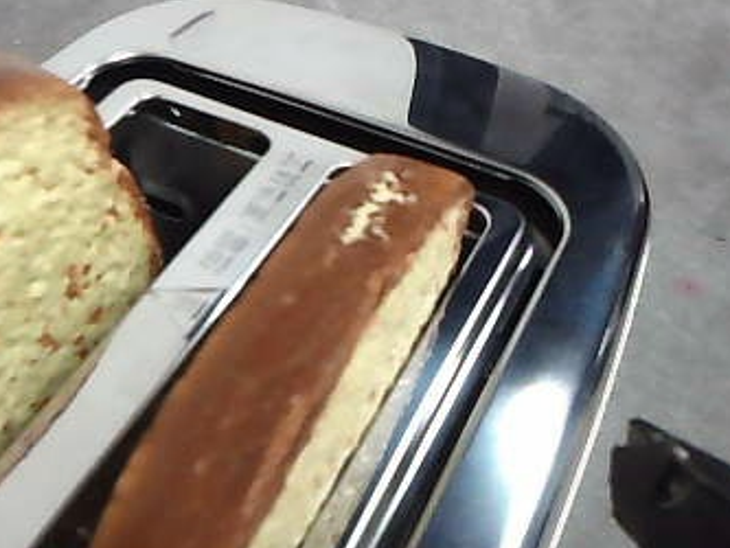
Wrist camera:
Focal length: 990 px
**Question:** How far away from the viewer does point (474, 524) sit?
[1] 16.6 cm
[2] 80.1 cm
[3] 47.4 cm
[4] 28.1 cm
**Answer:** 1

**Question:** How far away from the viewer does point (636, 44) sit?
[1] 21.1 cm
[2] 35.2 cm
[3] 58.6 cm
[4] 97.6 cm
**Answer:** 3

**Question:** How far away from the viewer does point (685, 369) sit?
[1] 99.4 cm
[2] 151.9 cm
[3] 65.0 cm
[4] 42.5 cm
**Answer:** 4

